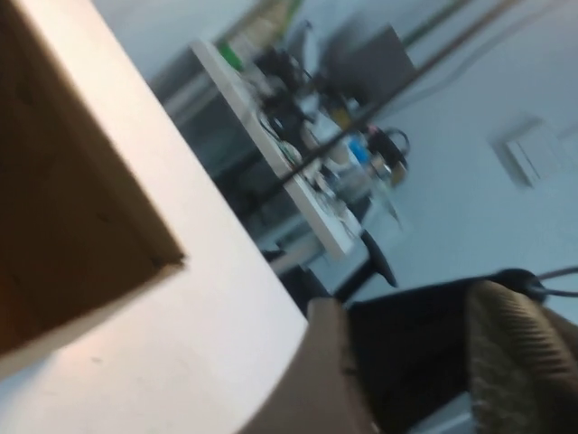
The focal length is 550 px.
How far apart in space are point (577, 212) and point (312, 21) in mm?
1294

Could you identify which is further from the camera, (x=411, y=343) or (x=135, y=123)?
(x=411, y=343)

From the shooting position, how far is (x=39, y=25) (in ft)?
2.083

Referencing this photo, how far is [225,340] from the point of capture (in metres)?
0.584

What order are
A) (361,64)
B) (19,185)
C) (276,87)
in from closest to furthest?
(19,185) → (276,87) → (361,64)

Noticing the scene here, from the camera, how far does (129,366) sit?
1.457 feet

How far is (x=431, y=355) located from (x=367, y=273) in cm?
34.3

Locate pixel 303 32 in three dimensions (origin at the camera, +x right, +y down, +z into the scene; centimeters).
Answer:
(5.4, -59.6, 166.5)

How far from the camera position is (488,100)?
221.5 centimetres

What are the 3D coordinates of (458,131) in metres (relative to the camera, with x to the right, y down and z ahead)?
(0.708, -0.402, 2.265)

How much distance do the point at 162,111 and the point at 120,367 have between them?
453 mm

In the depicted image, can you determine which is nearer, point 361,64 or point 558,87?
point 361,64

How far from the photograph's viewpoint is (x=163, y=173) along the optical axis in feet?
2.247

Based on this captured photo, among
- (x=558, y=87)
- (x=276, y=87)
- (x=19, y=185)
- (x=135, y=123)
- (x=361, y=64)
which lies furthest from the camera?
(x=558, y=87)

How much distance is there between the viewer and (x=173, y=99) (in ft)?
4.647

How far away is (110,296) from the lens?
37.2 centimetres

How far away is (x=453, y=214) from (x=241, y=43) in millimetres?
1286

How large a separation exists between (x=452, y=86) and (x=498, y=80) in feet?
0.570

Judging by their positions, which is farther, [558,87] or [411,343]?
[558,87]

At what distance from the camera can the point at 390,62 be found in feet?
6.139

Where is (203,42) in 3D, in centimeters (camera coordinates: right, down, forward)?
(-18.7, -42.5, 124.9)

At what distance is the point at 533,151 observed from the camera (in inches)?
86.42

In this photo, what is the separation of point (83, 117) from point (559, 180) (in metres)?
2.197
